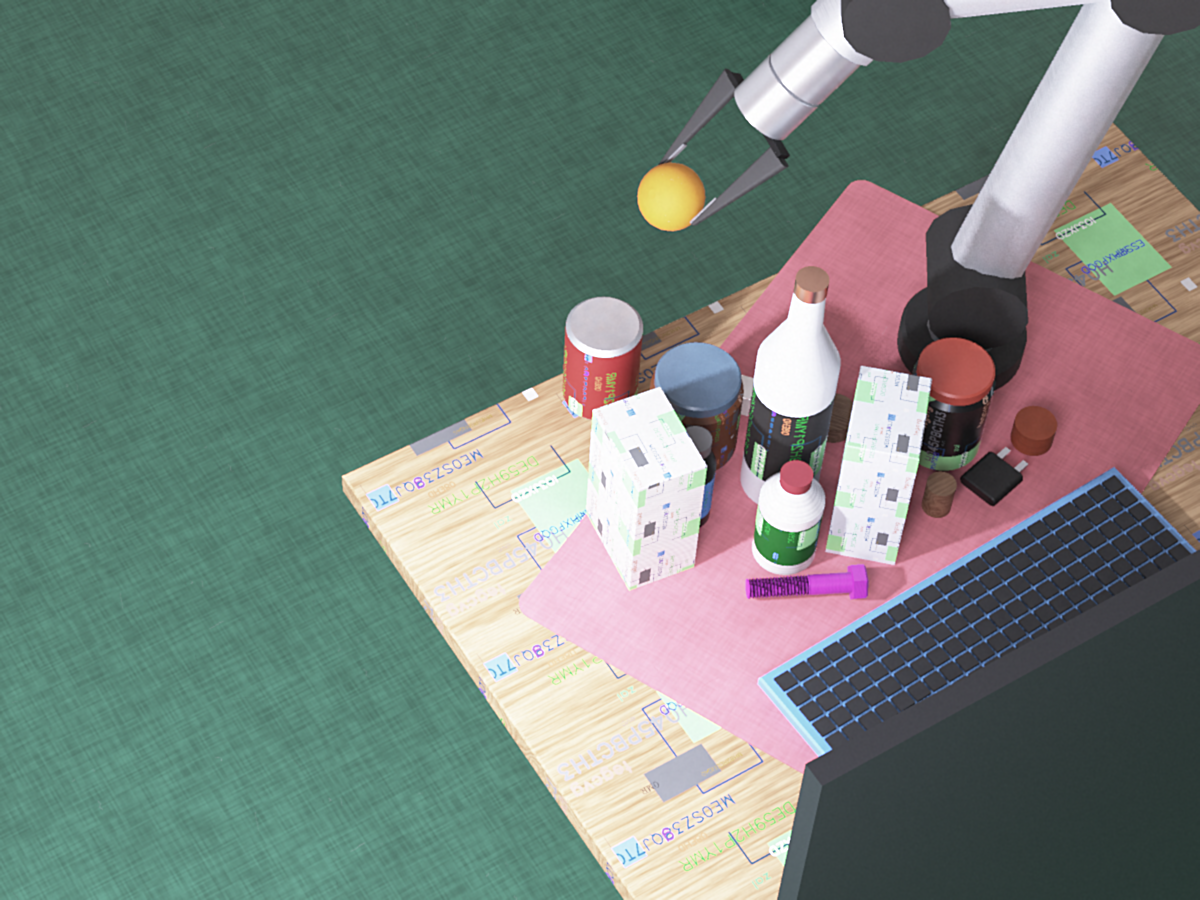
The jar seen at (704,392) and the keyboard seen at (975,611) are 0.32 meters apart.
The keyboard seen at (975,611) is at a depth of 2.51 meters.
The direct distance between the can seen at (601,354) and pixel (1001,477) works out to 0.41 meters.
As far as I can tell, the jar seen at (704,392) is 2.54 meters from the camera.
From where the picture was taken, the can seen at (601,354) is about 2.56 meters away.
